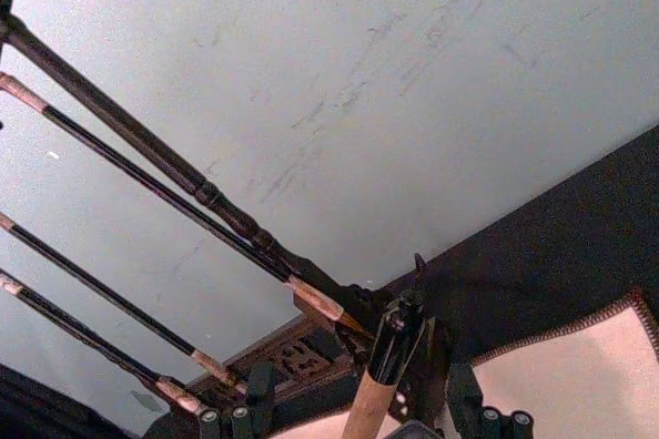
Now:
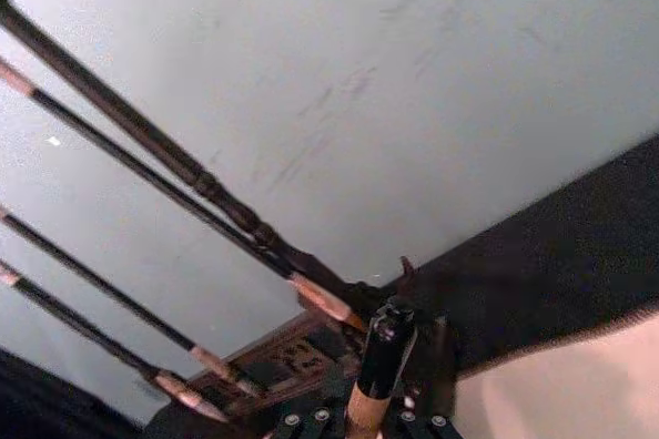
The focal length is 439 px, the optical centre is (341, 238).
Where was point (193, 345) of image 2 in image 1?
[193, 349]
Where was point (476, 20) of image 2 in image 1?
[458, 37]
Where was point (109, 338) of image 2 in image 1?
[110, 346]
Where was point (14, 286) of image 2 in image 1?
[17, 296]
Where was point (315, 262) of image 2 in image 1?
[311, 265]
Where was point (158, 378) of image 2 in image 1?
[157, 384]
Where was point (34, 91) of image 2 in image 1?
[45, 108]
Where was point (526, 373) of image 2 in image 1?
[511, 367]
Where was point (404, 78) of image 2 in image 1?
[392, 91]
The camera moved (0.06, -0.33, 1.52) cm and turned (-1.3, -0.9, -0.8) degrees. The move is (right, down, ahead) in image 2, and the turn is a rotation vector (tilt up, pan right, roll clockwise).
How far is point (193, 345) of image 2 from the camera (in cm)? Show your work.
In image 1: (193, 349)
Lens distortion: small
With the camera's turn undone = (193, 349) rotated by (1.3, 0.9, 0.8) degrees = (200, 336)
Disparity in y = 336 − 345 = -9 px, too small to triangulate
Estimated depth ≈ 32.7 cm
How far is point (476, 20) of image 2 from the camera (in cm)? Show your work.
In image 1: (458, 37)
Lens distortion: small
With the camera's turn undone = (458, 37) rotated by (1.3, 0.9, 0.8) degrees = (470, 26)
Disparity in x = 470 − 476 = -6 px, too small to triangulate
Estimated depth ≈ 28.8 cm
